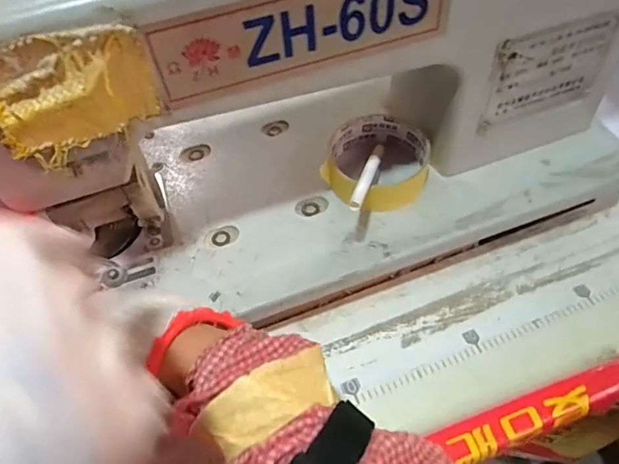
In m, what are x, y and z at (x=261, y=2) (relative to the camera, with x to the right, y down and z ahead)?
(-0.023, -0.113, 0.235)

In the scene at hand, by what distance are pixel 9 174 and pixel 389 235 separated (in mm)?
252

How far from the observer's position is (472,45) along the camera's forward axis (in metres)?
0.303

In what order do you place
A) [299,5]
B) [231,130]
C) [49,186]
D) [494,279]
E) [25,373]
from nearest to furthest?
1. [25,373]
2. [299,5]
3. [49,186]
4. [494,279]
5. [231,130]

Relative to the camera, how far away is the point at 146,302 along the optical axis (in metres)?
0.266

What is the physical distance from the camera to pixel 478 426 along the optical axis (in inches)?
12.92

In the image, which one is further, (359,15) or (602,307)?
(602,307)

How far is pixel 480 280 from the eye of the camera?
1.308ft

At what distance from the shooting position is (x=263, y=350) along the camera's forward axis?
23.5 cm

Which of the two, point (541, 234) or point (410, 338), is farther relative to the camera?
point (541, 234)

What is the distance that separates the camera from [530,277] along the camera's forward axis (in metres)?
0.398

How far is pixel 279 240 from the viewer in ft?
1.210

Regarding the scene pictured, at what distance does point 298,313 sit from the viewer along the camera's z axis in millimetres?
394

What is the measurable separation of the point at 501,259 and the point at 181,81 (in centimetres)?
29.7

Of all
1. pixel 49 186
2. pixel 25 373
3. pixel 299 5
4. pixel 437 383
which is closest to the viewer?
pixel 25 373

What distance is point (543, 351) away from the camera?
359 mm

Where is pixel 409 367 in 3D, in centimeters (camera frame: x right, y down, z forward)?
(7.5, 10.2, 36.0)

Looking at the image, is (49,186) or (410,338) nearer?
(49,186)

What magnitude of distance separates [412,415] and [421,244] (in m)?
0.122

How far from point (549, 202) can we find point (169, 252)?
30.0 cm

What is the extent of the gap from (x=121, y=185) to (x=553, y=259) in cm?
34.5

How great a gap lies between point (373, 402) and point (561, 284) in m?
0.185

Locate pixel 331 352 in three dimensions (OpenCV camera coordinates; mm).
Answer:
(17, 93, 370)
